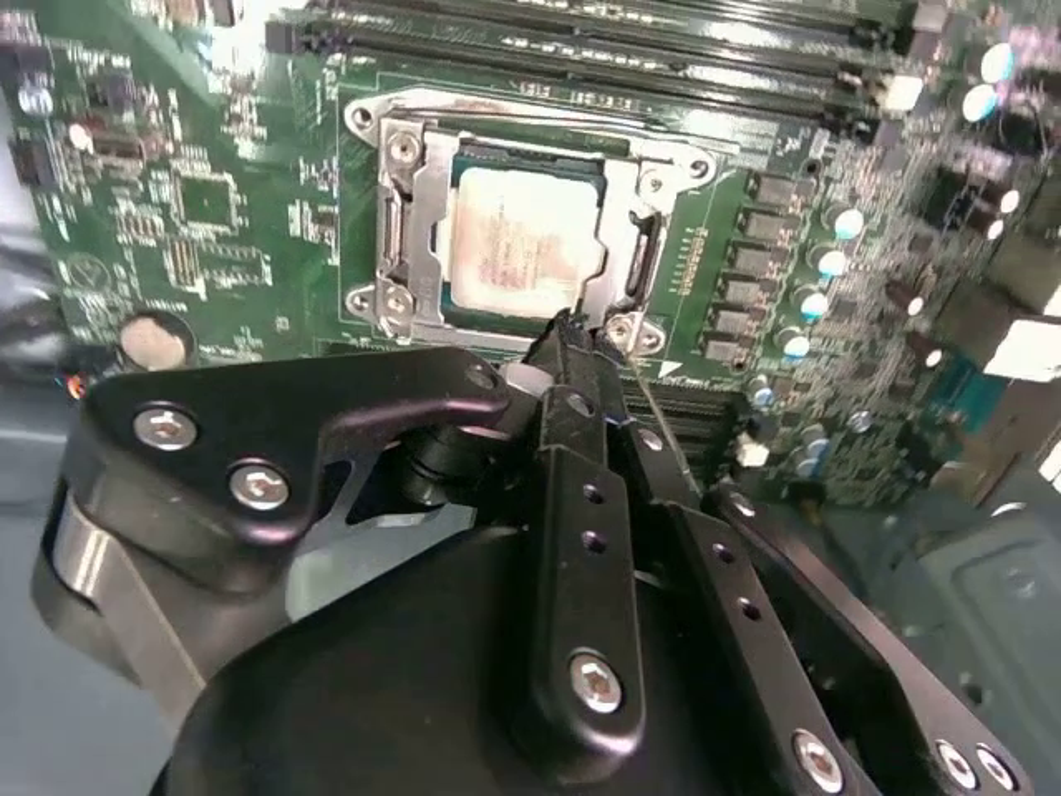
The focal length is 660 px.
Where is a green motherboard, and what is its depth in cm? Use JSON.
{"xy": [267, 181], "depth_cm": 18.7}
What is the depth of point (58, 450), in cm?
22.6
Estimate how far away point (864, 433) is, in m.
0.237
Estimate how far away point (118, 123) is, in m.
0.175
